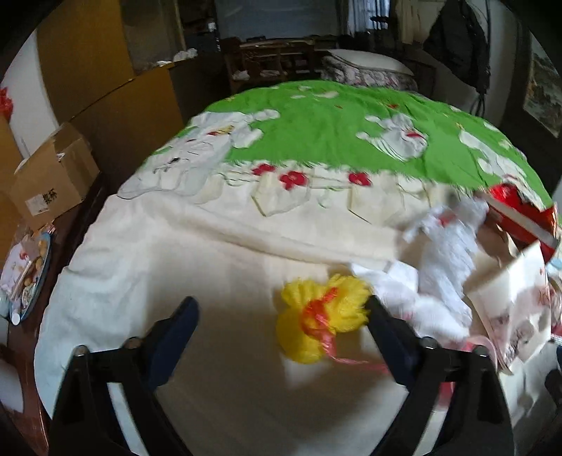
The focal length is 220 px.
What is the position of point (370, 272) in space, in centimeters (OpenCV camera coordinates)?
(5.5, 2.1, 12.5)

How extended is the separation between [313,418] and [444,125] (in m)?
0.495

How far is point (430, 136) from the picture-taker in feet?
0.835

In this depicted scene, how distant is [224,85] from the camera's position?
1338 millimetres

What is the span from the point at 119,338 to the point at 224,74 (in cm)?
179.5

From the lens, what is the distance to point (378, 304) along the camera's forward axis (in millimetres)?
97

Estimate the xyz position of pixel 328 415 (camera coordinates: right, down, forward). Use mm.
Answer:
(26, 102, 91)

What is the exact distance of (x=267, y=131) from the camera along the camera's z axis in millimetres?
286

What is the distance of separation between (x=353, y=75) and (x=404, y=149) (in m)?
1.481

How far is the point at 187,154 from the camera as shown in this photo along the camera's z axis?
10.45 inches

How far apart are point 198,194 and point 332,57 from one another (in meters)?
1.880

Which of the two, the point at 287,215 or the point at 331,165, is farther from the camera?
the point at 331,165

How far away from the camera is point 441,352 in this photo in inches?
2.23

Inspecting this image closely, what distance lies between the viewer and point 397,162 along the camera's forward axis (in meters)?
0.224

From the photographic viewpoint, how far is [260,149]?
0.828 feet

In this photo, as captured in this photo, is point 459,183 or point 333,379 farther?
point 459,183

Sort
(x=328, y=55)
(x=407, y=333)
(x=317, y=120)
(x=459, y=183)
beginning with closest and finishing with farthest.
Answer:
(x=407, y=333) < (x=459, y=183) < (x=317, y=120) < (x=328, y=55)

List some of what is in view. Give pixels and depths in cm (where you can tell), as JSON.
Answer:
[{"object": "cardboard box", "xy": [48, 175]}, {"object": "cream quilt", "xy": [176, 252], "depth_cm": 16.9}, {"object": "yellow mesh ball", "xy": [315, 327]}]
